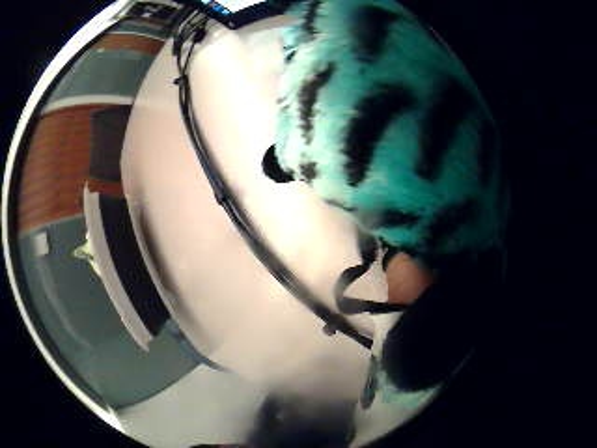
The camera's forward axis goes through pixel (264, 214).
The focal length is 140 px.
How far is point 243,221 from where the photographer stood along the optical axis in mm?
143

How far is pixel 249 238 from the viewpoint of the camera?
0.13 meters

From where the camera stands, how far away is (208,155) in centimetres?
15.9

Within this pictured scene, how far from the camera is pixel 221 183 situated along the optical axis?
150mm
